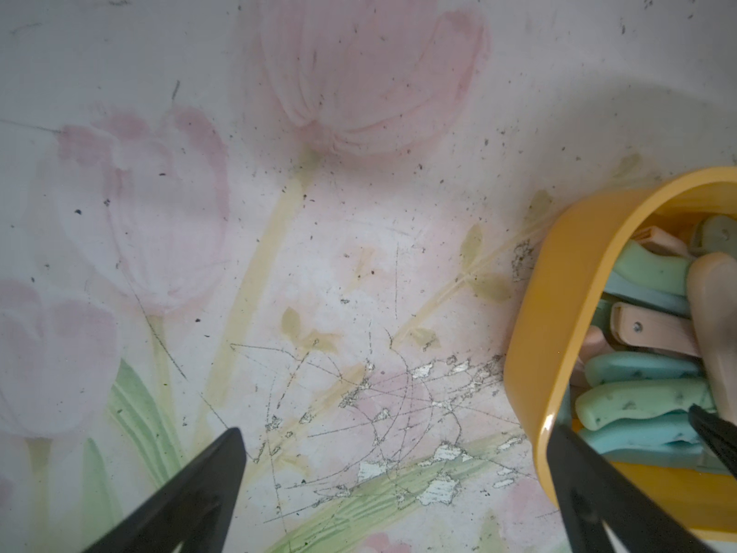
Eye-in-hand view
1. to point at the shallow yellow plastic storage box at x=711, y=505 how must the gripper move in left right and up down
[metres]
Right: 0.178 metres / down: 0.103 metres
2. Along the gripper's pointing direction, how far is the fingertip plane from the shallow yellow plastic storage box? [metres]
0.037 metres
